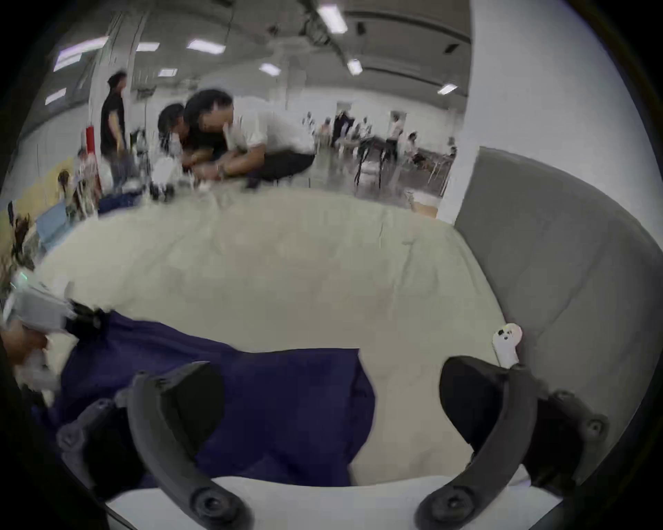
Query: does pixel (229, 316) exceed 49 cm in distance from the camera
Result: Nope
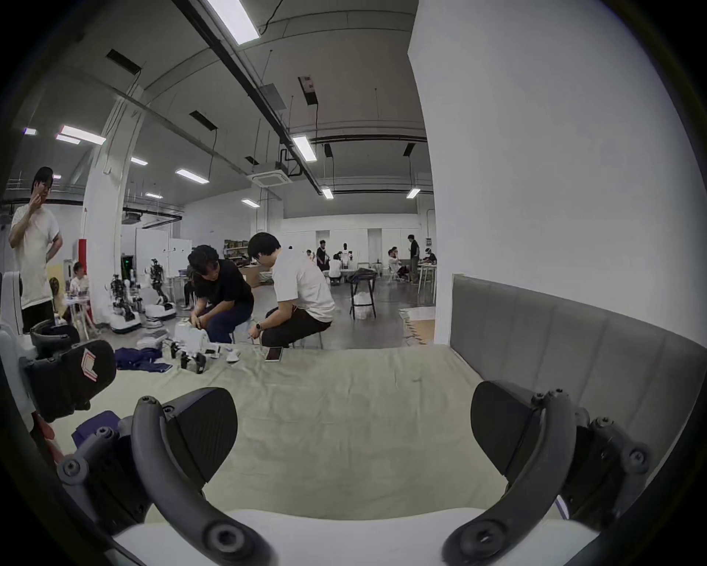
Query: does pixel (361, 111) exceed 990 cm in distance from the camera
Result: Nope
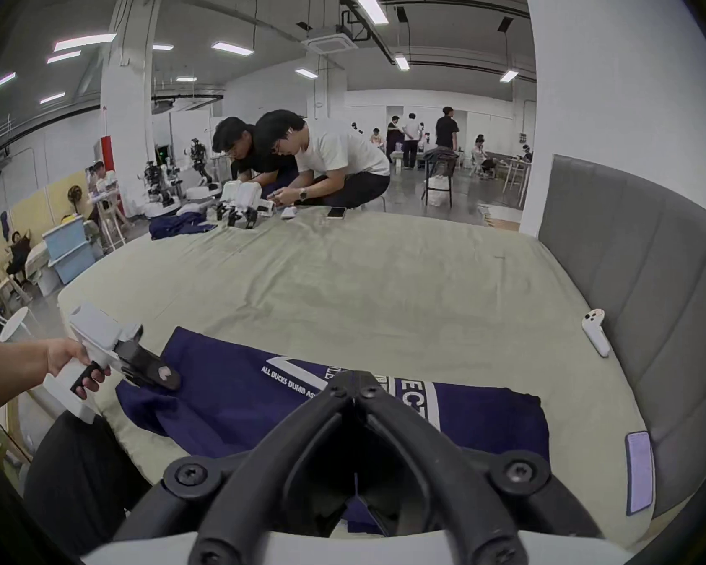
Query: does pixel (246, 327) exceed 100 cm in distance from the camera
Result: Nope
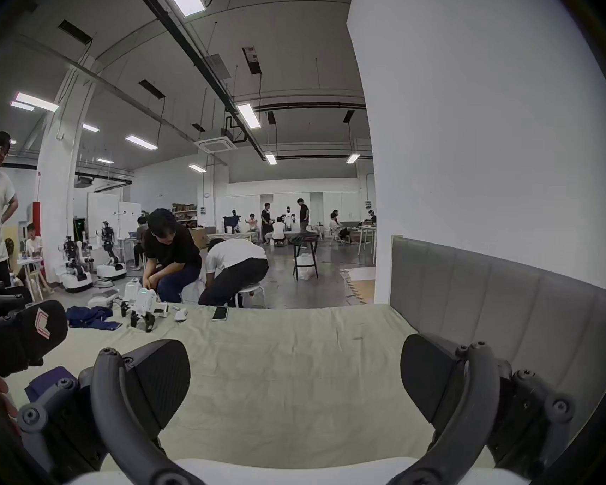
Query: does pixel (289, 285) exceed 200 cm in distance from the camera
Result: Yep
